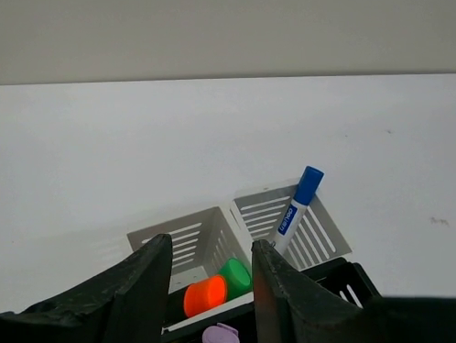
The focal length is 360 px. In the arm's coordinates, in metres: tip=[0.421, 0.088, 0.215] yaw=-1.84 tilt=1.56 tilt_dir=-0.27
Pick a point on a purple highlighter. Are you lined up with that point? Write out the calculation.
Purple highlighter: at (221, 340)
Spot straight below the gripper: (189, 329)
Offset right in the image ≈ 0.019 m
Offset up in the image ≈ -0.008 m
Image right, in the arm's axes = (cos(yaw), sin(yaw)) = (cos(-1.84), sin(-1.84)) = (-0.266, -0.964)
Image up, in the arm's axes = (-sin(yaw), cos(yaw)) = (0.964, -0.266)
Move = offset right × image right + offset up × image up = 0.019 × (-0.266, -0.964) + (-0.008) × (0.964, -0.266) = (-0.013, -0.016) m
Target = tip + move = (0.421, 0.088) + (-0.013, -0.016) = (0.408, 0.072) m
Distance to move = √((-0.013)² + (-0.016)²) = 0.021 m
Lined up (within 0.02 m)? 0.021 ≥ 0.02, so no
